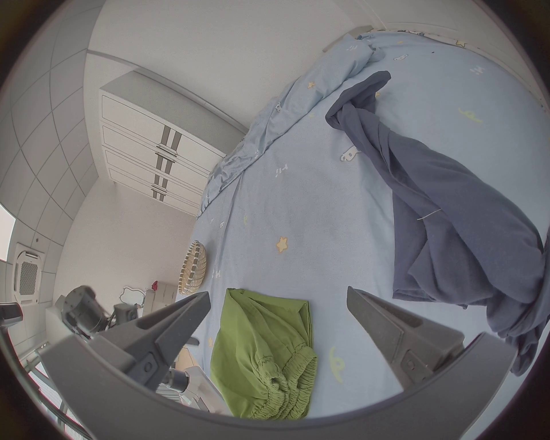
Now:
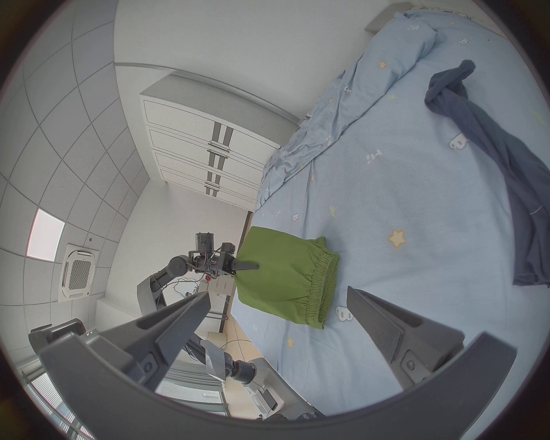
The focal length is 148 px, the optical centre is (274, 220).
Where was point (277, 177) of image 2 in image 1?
[215, 186]
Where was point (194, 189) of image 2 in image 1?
[141, 191]
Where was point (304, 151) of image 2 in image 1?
[237, 162]
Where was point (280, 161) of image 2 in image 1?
[219, 170]
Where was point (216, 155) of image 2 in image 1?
[164, 159]
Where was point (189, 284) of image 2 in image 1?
[136, 294]
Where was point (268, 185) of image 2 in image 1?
[208, 193]
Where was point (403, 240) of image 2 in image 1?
[286, 246]
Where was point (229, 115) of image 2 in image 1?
[179, 120]
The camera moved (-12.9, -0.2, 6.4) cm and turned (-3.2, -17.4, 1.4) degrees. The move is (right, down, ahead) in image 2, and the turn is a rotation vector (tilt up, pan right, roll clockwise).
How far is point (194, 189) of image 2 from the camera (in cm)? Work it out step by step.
Same point in image 1: (141, 191)
Lens distortion: too large to triangulate
Depth by eye ≈ 230.3 cm
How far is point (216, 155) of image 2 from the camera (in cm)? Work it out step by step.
Same point in image 1: (164, 159)
Lens distortion: too large to triangulate
Depth by eye ≈ 154.3 cm
